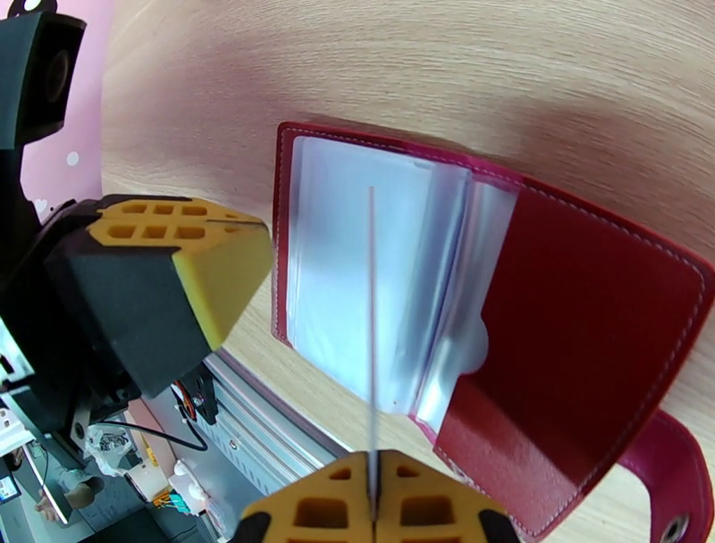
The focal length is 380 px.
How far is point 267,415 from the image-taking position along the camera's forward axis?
0.244m

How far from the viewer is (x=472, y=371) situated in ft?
0.365

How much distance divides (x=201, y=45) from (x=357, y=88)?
135mm

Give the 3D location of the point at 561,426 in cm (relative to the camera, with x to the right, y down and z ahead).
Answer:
(5.2, 4.0, 8.7)

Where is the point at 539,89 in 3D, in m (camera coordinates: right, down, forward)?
(0.046, -0.052, 0.085)

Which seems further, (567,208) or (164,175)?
(164,175)

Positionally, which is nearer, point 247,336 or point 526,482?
point 526,482

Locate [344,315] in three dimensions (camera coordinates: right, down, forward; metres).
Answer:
(-0.011, 0.014, 0.146)

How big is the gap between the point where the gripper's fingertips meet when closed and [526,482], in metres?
0.048

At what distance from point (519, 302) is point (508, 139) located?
0.046 m

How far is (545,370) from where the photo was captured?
0.298ft

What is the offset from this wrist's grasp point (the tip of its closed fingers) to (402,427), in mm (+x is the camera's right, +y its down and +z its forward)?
(11, 16, 68)

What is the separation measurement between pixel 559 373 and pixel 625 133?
0.066m

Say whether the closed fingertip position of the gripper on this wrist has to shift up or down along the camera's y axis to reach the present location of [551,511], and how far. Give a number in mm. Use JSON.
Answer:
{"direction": "down", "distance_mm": 22}

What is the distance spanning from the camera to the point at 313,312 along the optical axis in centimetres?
15.8

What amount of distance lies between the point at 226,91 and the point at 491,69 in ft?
0.466

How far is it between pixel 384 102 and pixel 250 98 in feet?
0.264

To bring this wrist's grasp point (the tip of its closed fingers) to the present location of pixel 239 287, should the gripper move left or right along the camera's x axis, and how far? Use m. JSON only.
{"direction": "left", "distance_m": 0.045}

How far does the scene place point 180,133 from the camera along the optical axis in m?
0.213

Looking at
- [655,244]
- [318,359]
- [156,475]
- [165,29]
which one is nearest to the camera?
[655,244]

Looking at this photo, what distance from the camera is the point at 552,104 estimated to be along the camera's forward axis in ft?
0.276

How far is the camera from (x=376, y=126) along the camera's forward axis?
0.122 m

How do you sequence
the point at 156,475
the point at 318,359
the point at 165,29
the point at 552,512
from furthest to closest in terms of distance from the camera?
the point at 156,475
the point at 165,29
the point at 318,359
the point at 552,512

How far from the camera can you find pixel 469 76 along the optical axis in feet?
0.316

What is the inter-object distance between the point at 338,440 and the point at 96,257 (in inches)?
6.32

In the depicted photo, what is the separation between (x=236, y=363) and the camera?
0.248 m

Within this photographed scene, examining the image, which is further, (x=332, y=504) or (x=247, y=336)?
(x=247, y=336)
